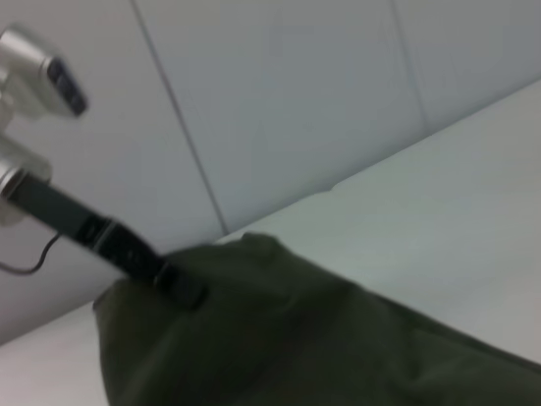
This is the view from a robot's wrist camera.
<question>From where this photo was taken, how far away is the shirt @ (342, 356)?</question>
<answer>16.4 inches</answer>
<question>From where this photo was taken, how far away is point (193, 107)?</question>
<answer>31.0 inches</answer>
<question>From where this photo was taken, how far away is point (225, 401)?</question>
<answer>16.5 inches</answer>
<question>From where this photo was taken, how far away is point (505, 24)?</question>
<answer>39.3 inches</answer>
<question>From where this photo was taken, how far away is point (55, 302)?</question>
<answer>29.8 inches</answer>
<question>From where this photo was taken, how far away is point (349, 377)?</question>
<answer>15.5 inches</answer>
